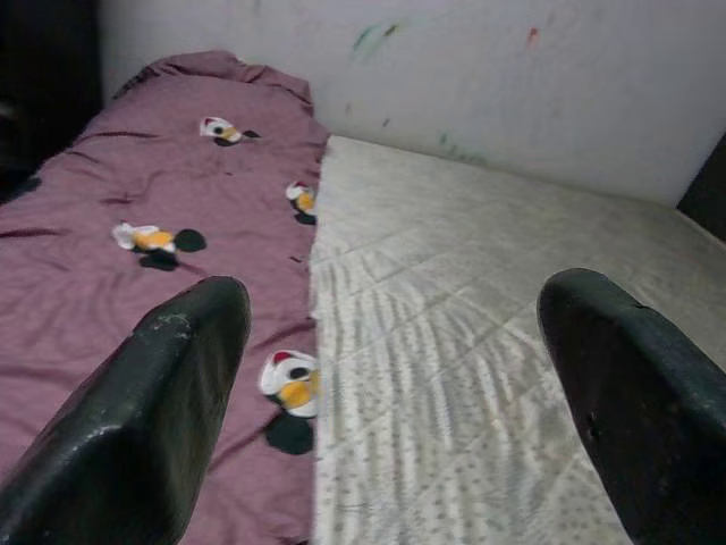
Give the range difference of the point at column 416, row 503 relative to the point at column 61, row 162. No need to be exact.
-36cm
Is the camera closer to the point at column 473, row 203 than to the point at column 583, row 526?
No
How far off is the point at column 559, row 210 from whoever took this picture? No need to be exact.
130cm
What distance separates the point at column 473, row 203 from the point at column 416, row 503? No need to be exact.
85cm
